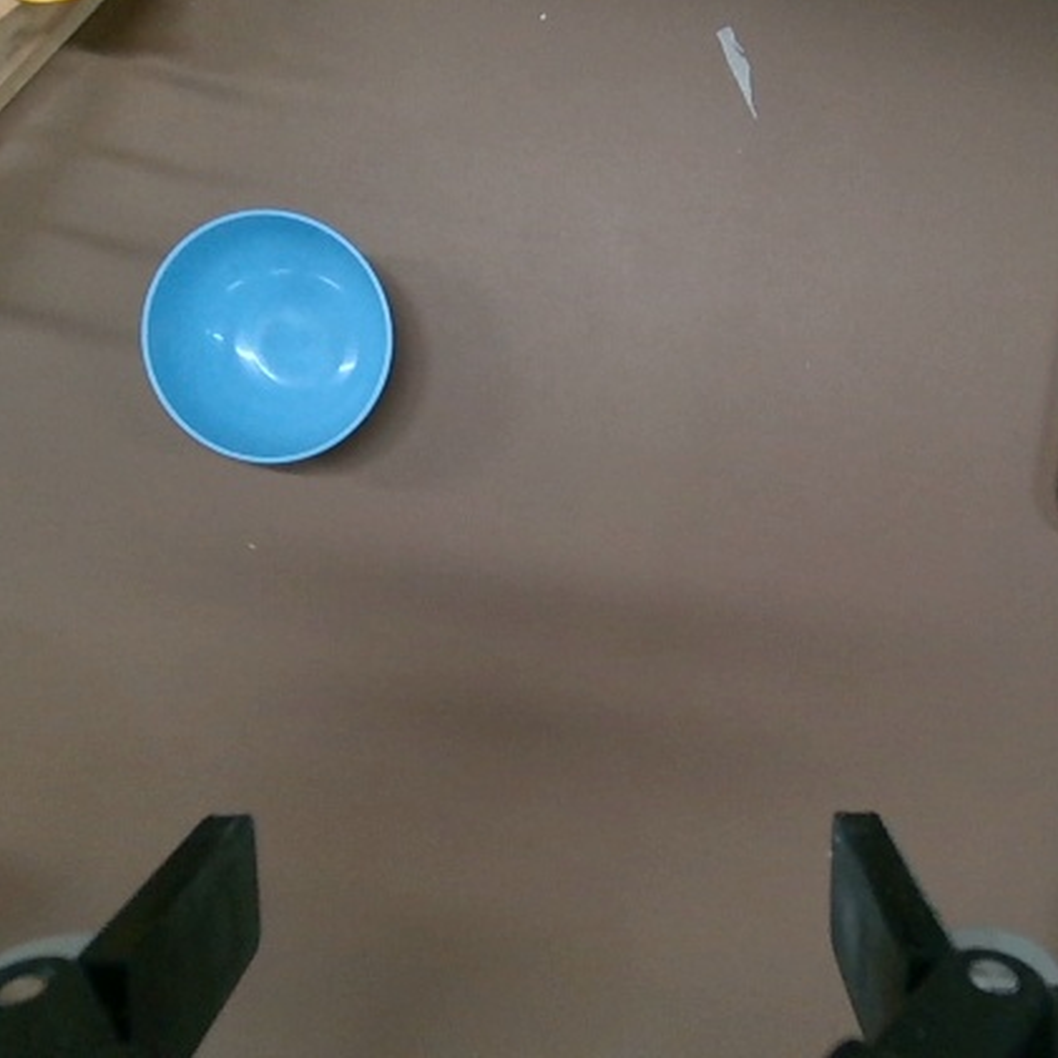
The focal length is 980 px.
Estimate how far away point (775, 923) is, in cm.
58.5
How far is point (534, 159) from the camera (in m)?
0.560
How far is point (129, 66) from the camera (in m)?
0.557
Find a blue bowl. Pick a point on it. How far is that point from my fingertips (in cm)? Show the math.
Where the fingertips would meet: pixel (547, 834), depth ~ 16.4 cm
Blue bowl: pixel (267, 327), depth ~ 55.1 cm
Forward = object depth - fingertip depth = 55.1 - 16.4 = 38.7 cm
Right of the fingertips ~ -18.3 cm
Down from the fingertips ~ -14.1 cm
Total distance = sqrt(forward**2 + right**2 + down**2) = sqrt(38.7**2 + (-18.3)**2 + (-14.1)**2) = 45.1 cm
